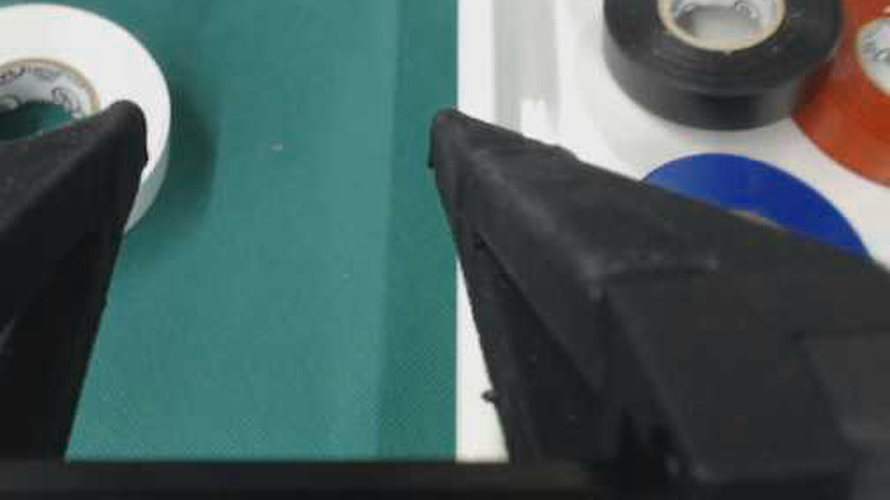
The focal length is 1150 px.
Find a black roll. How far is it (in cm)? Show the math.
Position in the image: (731, 85)
Edge pixels: (606, 26), (841, 26)
Span in pixels = 841 - 606 = 235 px
True span: about 6.8 cm
Depth = focal length * true span / span in pixels = 1150 * 6.8 / 235 = 33.3 cm
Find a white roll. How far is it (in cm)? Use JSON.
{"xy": [0, 59], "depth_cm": 32.5}
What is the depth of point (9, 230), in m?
0.101
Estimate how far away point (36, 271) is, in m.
0.107
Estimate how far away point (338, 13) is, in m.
0.373
